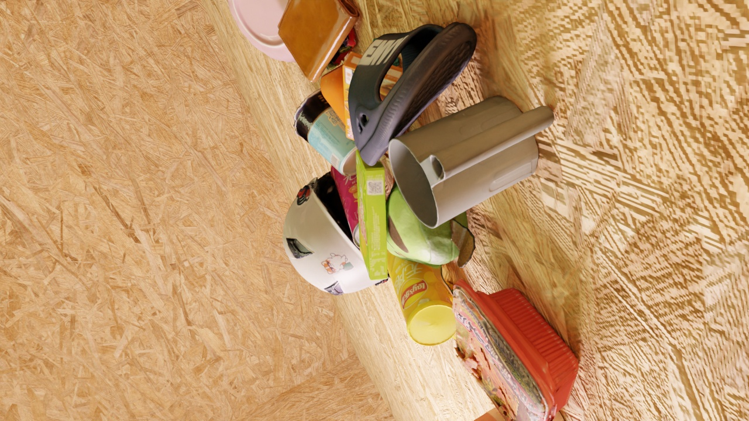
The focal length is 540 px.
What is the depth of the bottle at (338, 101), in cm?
78.4
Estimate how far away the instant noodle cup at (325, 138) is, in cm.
86.9
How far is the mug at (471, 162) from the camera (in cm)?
44.6
